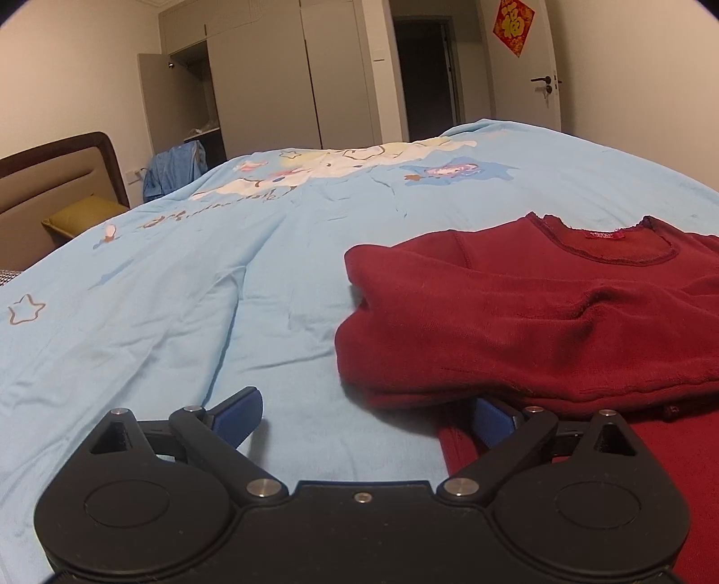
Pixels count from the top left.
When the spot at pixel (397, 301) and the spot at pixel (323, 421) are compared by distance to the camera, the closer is the spot at pixel (323, 421).
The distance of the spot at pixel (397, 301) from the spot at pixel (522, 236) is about 18 centimetres.
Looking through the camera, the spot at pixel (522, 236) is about 29 centimetres away.
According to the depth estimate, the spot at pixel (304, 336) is 22 centimetres from the camera.
